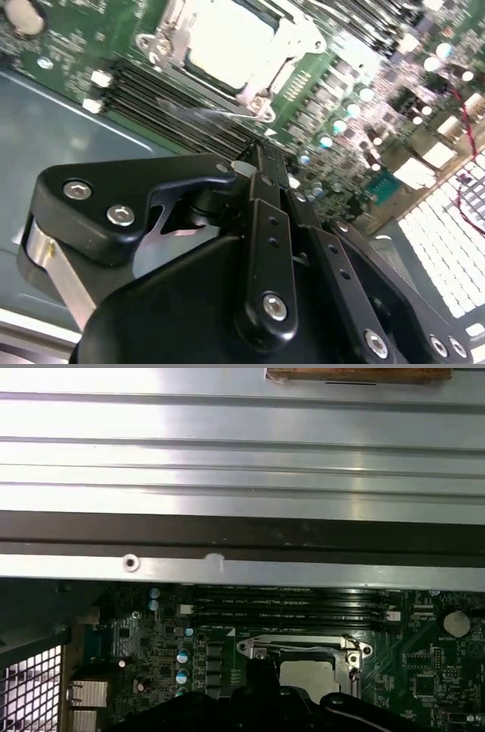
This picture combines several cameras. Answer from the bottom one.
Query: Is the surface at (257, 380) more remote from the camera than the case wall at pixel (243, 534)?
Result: Yes
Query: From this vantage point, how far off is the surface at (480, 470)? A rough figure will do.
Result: Close to 26 cm.
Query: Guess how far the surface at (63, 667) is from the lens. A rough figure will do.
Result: Roughly 19 cm.
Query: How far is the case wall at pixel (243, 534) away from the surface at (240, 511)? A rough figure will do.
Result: About 19 cm.
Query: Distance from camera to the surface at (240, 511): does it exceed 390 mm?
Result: No
